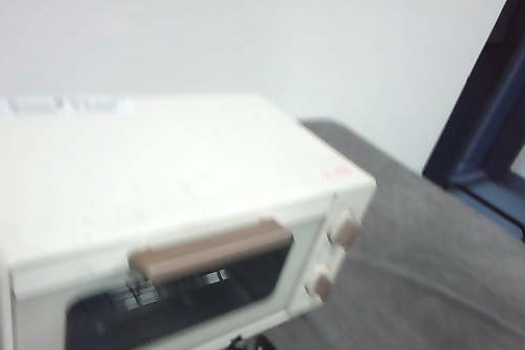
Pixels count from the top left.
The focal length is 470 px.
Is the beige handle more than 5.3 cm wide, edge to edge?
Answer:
No.
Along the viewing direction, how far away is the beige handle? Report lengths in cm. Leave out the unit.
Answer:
32.3
